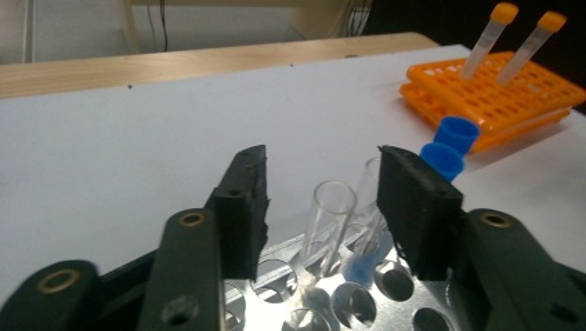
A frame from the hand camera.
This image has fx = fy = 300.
closer one? pixel (401,239) / pixel (230,160)
Answer: When pixel (401,239) and pixel (230,160) are compared by distance to the camera, the closer is pixel (401,239).
Can you tell how far pixel (94,29) is from the camera?
Answer: The z-distance from the camera to pixel (94,29) is 172.6 centimeters.
Please estimate how far pixel (369,55) lies from pixel (230,160).
Answer: A string stretched from pixel (369,55) to pixel (230,160) would measure 32.8 centimeters.
Is pixel (554,173) more remote from the camera than pixel (369,55)?
Answer: No.
Estimate the camera's range to pixel (206,86).
Answer: The camera sees pixel (206,86) at a depth of 33.6 centimeters.
What's the camera depth reading for pixel (288,80)?
Answer: In camera coordinates, pixel (288,80) has a depth of 37.7 centimeters.
